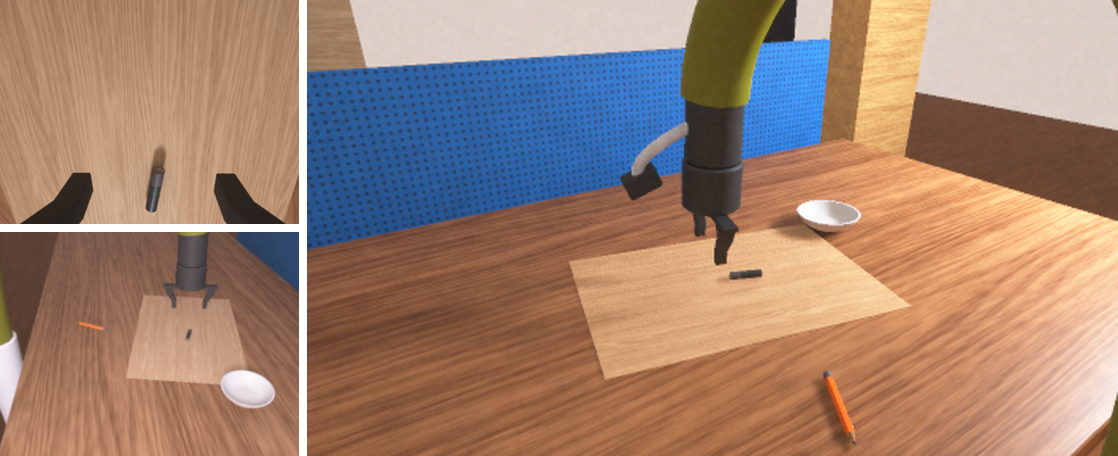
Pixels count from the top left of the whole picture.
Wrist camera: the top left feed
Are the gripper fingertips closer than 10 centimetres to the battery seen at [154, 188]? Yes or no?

Yes.

